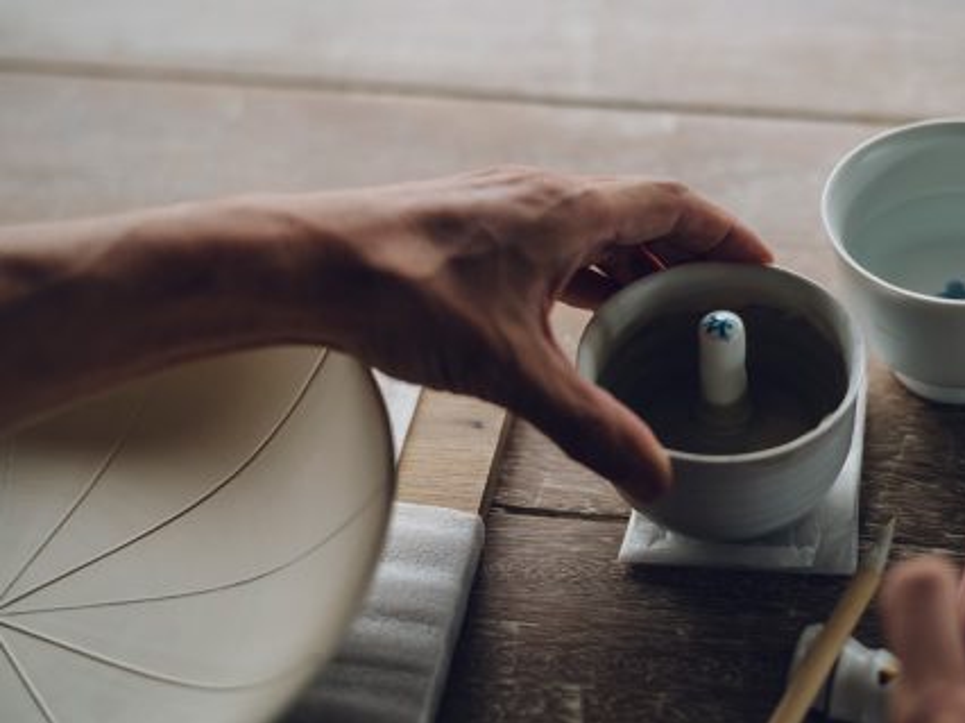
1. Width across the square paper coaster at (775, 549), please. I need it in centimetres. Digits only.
7.7
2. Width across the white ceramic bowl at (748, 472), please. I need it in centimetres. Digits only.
8.4
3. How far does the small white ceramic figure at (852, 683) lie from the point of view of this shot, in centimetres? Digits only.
60.6
